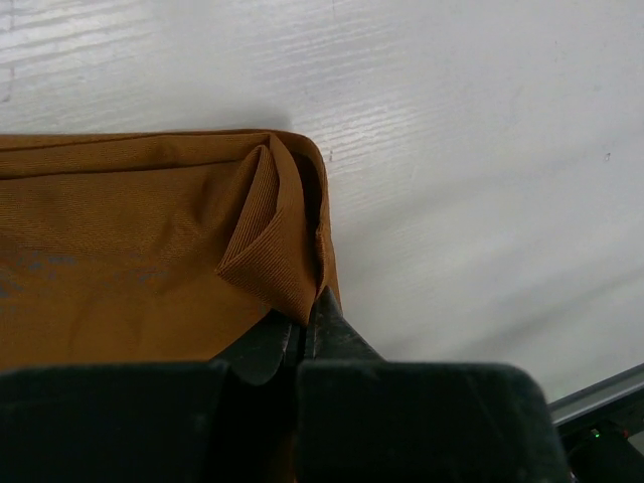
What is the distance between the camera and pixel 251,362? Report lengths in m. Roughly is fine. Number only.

0.08

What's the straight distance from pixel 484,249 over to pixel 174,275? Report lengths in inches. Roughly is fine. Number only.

7

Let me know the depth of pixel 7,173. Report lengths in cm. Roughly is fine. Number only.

14

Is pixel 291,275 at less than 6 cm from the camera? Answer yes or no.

no

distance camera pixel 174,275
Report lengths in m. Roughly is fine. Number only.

0.17

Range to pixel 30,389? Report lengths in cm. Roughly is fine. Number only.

3

